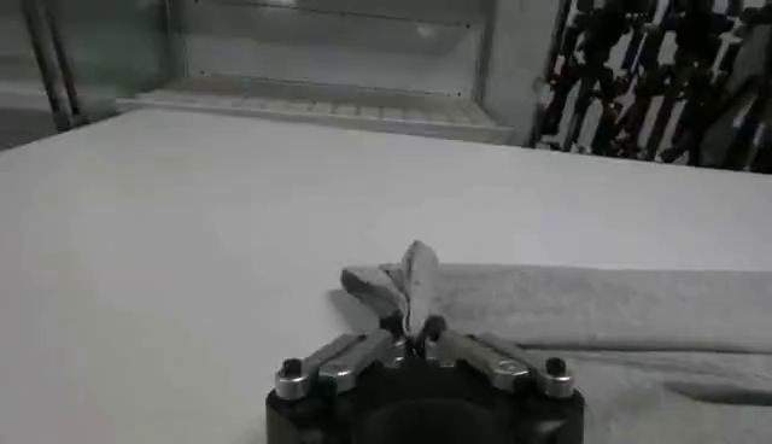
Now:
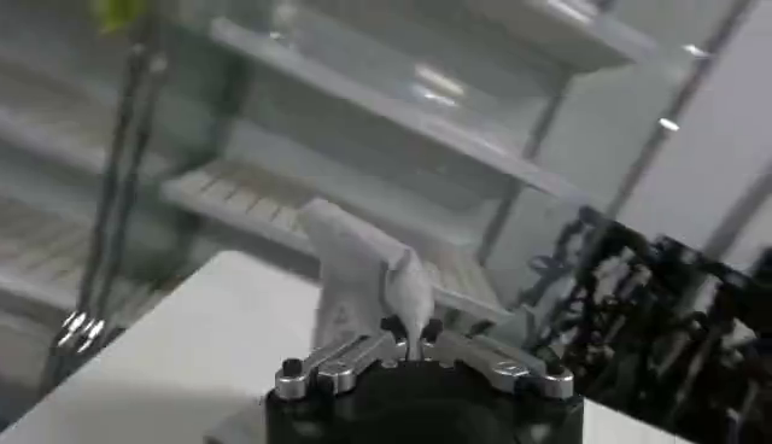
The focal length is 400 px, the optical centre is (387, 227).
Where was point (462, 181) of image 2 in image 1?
[434, 18]
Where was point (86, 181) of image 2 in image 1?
hidden
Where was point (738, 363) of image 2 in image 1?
out of view
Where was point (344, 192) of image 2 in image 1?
[316, 74]
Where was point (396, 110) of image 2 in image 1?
out of view
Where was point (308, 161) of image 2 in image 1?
[268, 53]
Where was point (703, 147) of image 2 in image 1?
out of view
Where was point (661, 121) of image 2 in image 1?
out of view
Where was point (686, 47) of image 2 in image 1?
out of view
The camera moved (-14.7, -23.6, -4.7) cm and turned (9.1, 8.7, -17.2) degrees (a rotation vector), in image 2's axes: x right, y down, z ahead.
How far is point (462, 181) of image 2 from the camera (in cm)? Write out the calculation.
In image 1: (434, 18)
Lens distortion: small
With the camera's turn undone = (434, 18) rotated by (-9.1, -8.7, 17.2) degrees = (419, 107)
Parallax in y = 107 - 181 = -74 px
Pixels from centre = 107 - 227 = -120 px
Depth = (focal length * move down - pixels from centre * move ahead) / parallax = (400 * (-23.6) - (-120) * (-4.7)) / (-74) = (-9440 - 564) / (-74) = -10004 / (-74) = 135.2 cm
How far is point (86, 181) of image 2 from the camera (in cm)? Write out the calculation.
In image 1: hidden, so can't triangulate
Depth ≈ 114.3 cm
